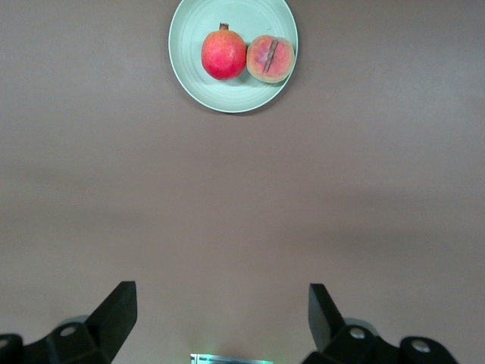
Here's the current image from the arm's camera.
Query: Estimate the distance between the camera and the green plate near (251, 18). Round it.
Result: 0.52 m.
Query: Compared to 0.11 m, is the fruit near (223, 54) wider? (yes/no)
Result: No.
